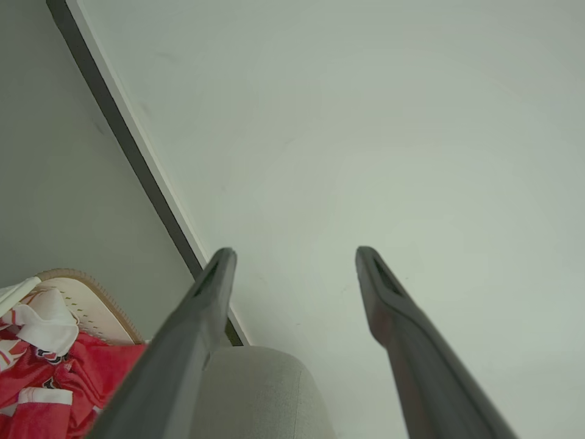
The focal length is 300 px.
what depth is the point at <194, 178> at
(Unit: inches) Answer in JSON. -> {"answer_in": 27.9}
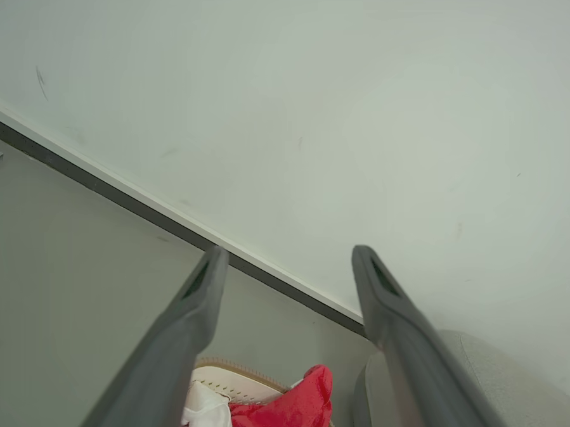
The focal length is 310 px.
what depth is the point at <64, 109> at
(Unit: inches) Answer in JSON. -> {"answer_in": 24.5}
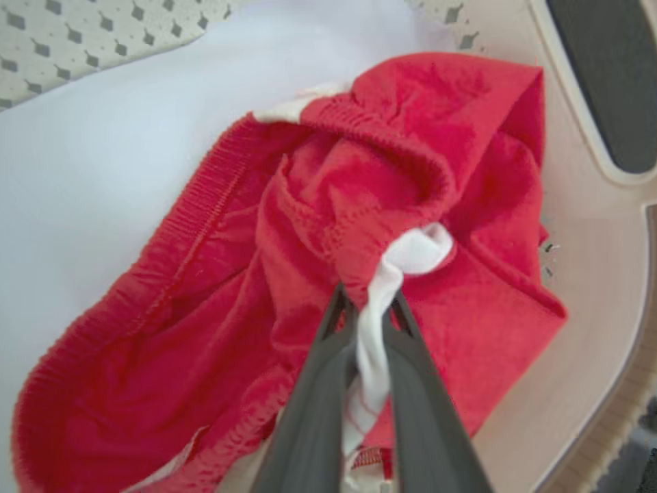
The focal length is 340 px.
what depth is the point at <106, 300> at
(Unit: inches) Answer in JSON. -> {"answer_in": 5.7}
